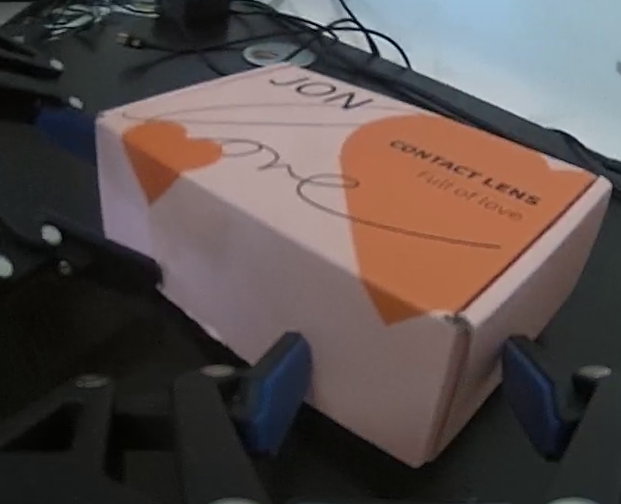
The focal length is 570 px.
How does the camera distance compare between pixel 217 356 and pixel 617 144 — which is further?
pixel 617 144

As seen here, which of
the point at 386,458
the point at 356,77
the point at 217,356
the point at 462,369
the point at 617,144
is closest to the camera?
the point at 462,369

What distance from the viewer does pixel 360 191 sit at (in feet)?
0.521

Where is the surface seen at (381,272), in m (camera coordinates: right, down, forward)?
(0.016, 0.005, 0.130)

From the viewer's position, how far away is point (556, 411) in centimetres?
9.0

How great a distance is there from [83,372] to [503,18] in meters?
0.401

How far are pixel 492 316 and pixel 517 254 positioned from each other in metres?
0.022

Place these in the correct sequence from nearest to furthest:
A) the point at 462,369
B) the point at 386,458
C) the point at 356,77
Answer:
the point at 462,369 → the point at 386,458 → the point at 356,77

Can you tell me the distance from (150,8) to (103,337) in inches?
19.81

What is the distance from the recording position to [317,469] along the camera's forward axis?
6.84 inches

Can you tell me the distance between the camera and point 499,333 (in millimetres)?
132

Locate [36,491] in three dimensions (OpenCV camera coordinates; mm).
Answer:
(-34, 29, 59)

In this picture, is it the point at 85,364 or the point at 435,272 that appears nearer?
the point at 435,272

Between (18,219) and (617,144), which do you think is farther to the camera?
(617,144)

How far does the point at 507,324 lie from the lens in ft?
0.440

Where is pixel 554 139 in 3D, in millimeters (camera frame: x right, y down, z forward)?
(181, -83, 397)

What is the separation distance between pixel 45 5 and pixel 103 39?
0.202m

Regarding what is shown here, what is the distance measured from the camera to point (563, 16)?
1.253 ft

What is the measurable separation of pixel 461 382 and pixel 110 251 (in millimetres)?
115

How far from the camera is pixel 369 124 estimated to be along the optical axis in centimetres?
19.4

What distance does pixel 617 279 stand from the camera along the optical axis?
0.267 metres

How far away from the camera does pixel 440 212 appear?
0.149 m

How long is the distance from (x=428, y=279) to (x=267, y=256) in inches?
1.71
